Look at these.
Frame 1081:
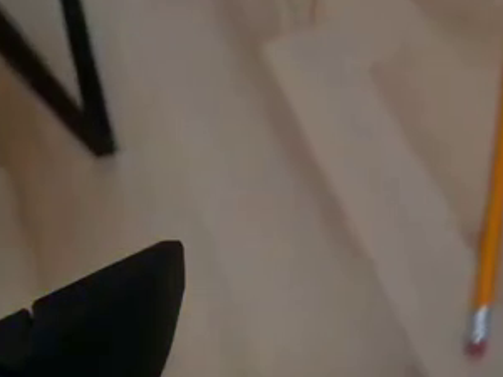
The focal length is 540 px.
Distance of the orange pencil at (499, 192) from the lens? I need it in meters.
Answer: 0.250 meters
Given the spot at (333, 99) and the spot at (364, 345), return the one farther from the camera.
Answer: the spot at (333, 99)
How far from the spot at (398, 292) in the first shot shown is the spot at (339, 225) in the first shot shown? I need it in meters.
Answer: 0.041 meters
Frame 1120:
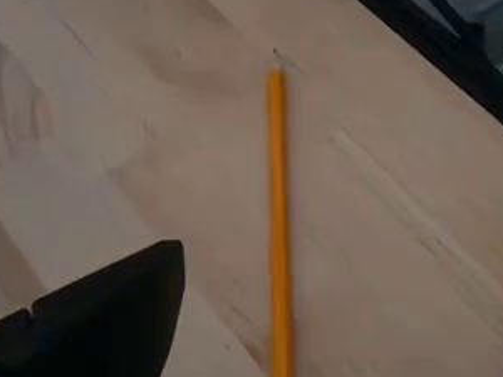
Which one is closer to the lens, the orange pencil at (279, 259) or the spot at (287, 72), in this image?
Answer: the orange pencil at (279, 259)
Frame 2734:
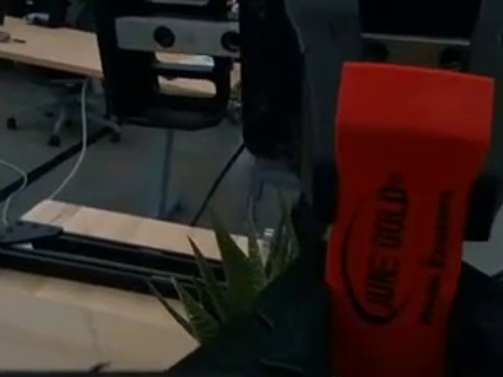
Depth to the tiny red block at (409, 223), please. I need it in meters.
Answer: 0.076 meters
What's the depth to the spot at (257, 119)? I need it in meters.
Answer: 0.146 meters
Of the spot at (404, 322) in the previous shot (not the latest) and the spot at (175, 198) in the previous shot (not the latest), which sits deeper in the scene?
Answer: the spot at (175, 198) in the previous shot (not the latest)
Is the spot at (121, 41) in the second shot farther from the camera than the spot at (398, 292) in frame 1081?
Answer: yes
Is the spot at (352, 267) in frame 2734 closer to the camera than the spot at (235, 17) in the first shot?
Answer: yes
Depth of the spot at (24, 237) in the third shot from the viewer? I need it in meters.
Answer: 0.694 meters
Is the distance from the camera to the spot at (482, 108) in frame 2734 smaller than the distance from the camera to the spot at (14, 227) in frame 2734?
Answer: yes
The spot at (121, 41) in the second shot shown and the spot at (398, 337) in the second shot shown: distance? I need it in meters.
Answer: 0.194 meters
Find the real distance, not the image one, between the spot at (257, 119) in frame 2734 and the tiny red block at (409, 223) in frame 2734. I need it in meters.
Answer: 0.077 meters
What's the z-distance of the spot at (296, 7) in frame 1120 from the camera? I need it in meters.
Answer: 0.277 meters
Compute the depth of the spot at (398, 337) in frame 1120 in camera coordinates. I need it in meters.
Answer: 0.208 meters
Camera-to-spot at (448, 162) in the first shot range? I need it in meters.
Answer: 0.260 meters
